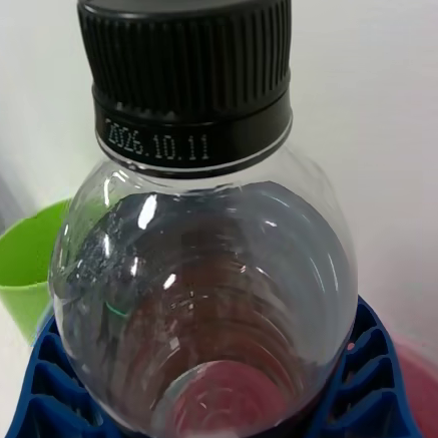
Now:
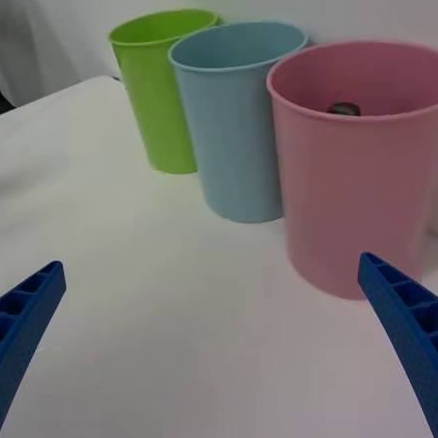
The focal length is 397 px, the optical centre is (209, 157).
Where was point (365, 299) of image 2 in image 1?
out of view
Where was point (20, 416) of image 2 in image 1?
out of view
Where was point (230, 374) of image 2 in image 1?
out of view
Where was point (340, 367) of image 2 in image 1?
out of view
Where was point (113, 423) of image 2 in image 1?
out of view
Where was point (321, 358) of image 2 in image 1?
out of view
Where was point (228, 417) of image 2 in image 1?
out of view
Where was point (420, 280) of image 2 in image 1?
out of view
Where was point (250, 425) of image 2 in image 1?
out of view
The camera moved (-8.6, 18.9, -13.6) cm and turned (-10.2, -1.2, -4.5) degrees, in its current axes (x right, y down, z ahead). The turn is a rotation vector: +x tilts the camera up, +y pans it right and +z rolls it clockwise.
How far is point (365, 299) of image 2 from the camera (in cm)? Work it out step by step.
Same point in image 1: out of view, so can't triangulate
Estimated depth: about 40.9 cm
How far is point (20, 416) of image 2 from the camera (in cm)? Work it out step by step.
Same point in image 1: out of view, so can't triangulate
Estimated depth: about 36.3 cm
